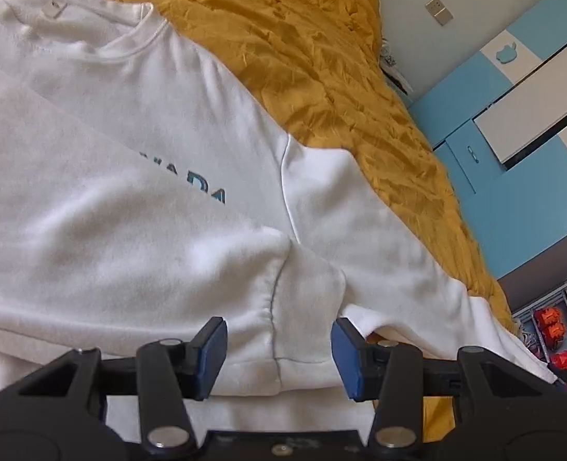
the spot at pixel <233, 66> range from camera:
38 cm
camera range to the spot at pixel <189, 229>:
20 cm
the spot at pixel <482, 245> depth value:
157 cm
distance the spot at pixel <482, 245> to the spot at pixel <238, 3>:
149 cm
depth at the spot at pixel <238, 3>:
49 cm
